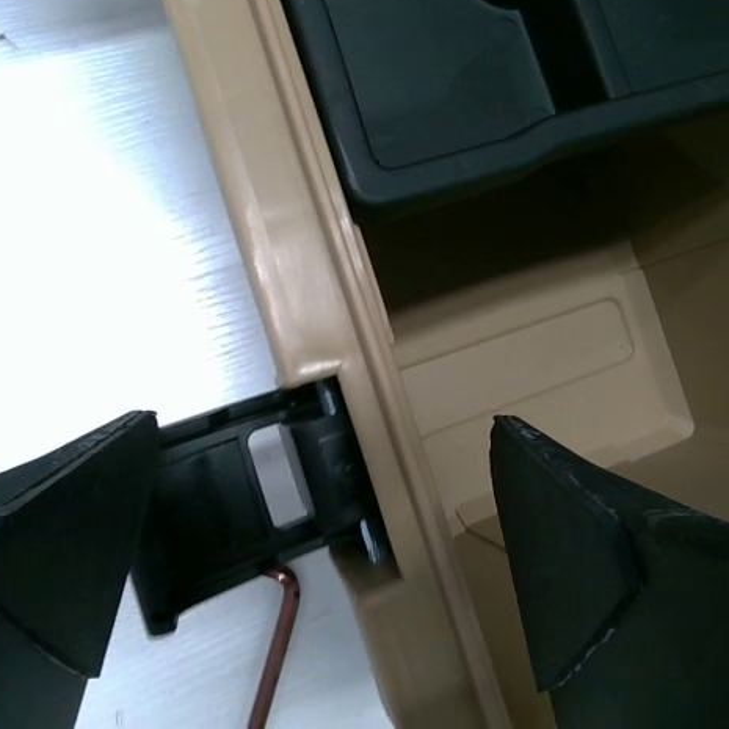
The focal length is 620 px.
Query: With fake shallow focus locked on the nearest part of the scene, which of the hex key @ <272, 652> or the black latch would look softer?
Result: the hex key
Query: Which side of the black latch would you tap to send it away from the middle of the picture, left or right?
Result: right
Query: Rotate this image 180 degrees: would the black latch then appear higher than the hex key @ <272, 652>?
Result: no
